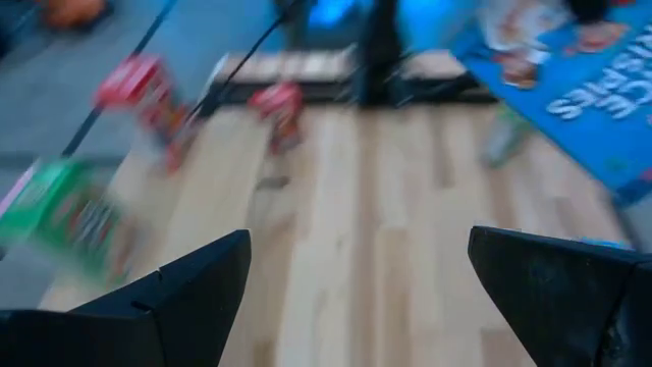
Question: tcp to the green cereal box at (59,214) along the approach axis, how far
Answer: 14.4 centimeters

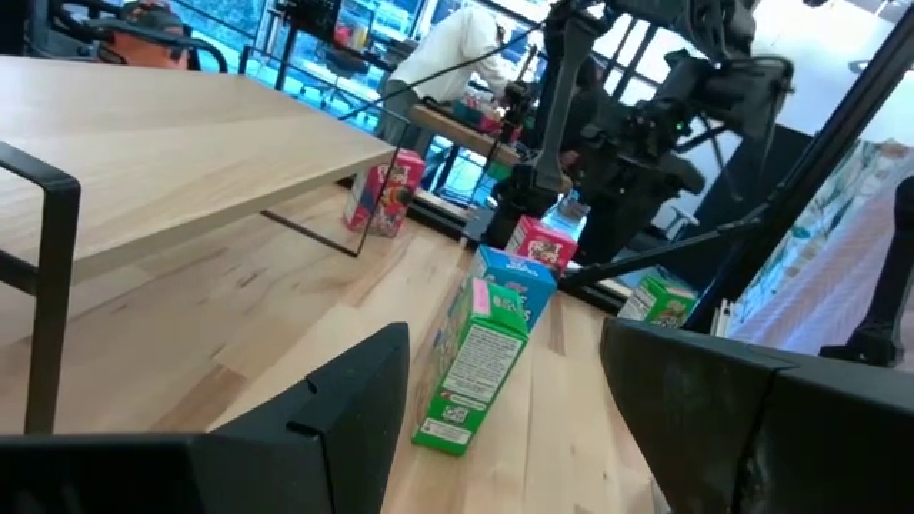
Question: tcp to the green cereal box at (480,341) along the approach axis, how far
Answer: 18.2 centimeters

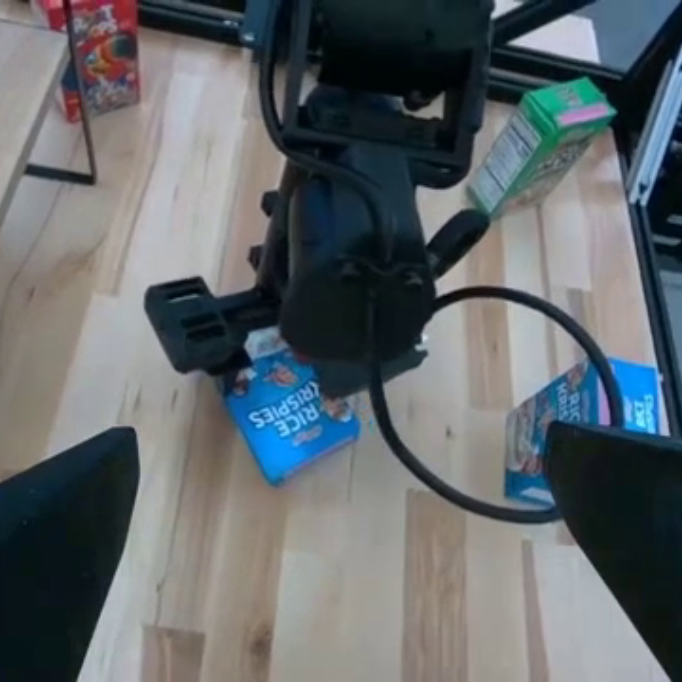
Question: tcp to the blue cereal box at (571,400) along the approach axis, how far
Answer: 28.3 centimeters

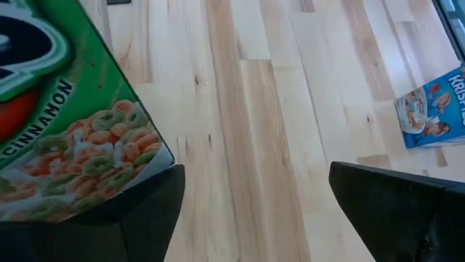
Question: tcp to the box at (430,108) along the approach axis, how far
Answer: 18.0 centimeters

